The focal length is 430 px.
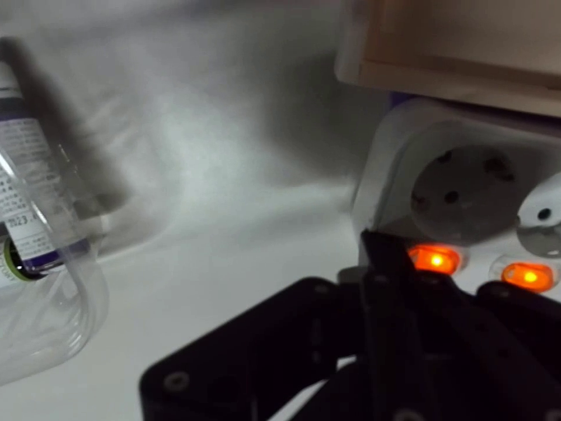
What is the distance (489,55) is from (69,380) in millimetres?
274

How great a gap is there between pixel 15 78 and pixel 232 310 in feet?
0.47

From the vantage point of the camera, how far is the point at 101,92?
179mm

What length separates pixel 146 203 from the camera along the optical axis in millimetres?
202

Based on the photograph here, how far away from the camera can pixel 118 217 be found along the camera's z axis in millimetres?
206

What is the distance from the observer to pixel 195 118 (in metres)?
0.18

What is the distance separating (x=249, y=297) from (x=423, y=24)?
15.2cm

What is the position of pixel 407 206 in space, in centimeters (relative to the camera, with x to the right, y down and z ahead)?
(5.0, -0.2, 16.5)

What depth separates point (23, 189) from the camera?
0.531 feet

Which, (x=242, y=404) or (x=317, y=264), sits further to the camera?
(x=317, y=264)

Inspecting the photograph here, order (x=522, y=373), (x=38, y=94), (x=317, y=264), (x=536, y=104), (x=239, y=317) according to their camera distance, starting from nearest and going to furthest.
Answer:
(x=522, y=373) → (x=239, y=317) → (x=536, y=104) → (x=38, y=94) → (x=317, y=264)

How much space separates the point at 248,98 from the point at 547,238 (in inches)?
5.54

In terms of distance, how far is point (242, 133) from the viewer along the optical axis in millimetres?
187

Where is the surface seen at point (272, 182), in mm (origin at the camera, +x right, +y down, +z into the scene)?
(-3, -13, 198)

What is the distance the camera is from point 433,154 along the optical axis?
154mm

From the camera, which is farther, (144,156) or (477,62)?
(144,156)

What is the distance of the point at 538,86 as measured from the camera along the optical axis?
168 millimetres

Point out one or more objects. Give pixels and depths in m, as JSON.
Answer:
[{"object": "end switch", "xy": [433, 259], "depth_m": 0.175}, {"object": "blue-banded bottle", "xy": [25, 149], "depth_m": 0.163}]
